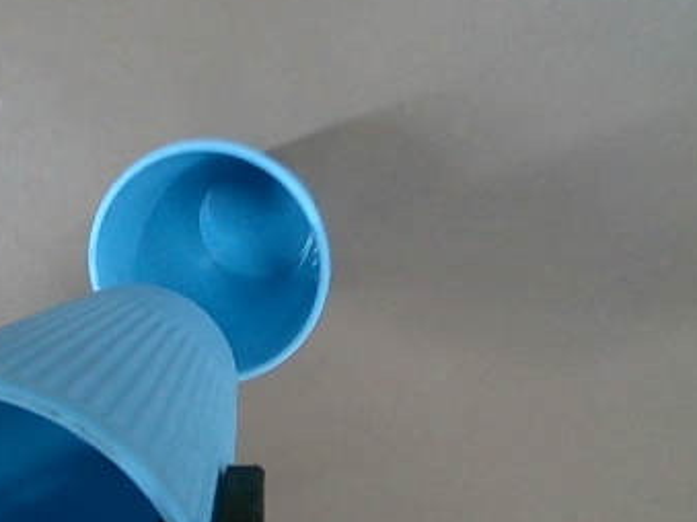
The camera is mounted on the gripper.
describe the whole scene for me Two blue cups are seen from above over a plain grey-brown surface. One stands with its open top facing the camera, and the other is tilted at the lower left with a ribbed outside, overlapping the first. A soft shadow stretches to the right, and a small black part pokes in at the bottom edge.
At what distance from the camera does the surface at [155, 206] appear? 12.8 inches, roughly.
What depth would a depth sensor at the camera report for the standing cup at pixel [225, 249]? The depth is 14.1 inches.
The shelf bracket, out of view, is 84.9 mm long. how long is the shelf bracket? 84.9 mm
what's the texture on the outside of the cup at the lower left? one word Ridged
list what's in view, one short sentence Two blue cups, a plain grey-brown surface and a small black part at the bottom edge.
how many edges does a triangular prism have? Nine edges
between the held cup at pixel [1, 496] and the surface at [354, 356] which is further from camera The surface at [354, 356] is the more distant one.
